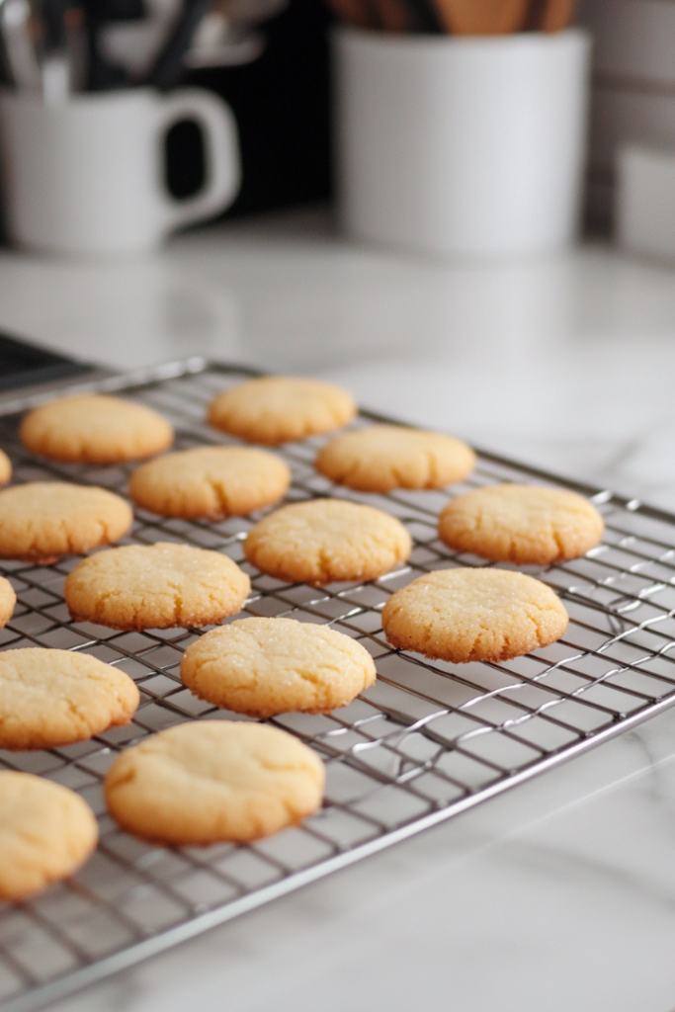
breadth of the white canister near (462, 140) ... 12.6 centimeters
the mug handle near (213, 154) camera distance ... 99.2 centimeters
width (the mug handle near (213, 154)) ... 4.0 centimeters
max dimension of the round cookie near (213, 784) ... 6.4 centimeters
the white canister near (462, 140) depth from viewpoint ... 96.1 centimeters
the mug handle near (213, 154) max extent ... 6.6 centimeters
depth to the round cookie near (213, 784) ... 57.1 centimeters
